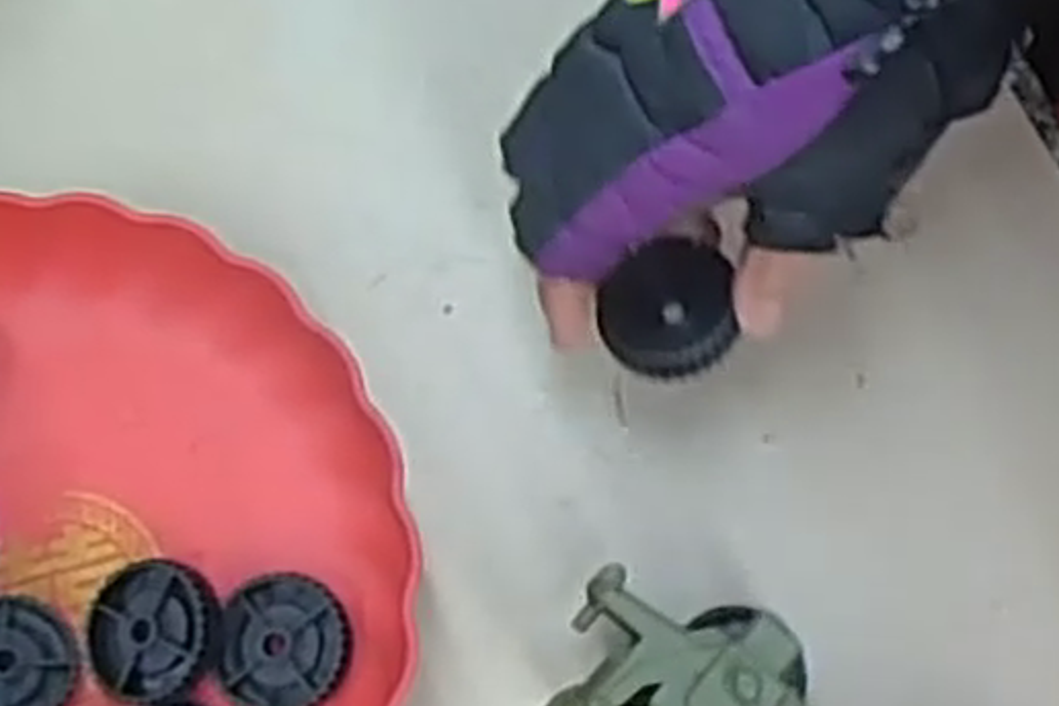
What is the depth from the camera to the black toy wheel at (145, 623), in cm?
48.1
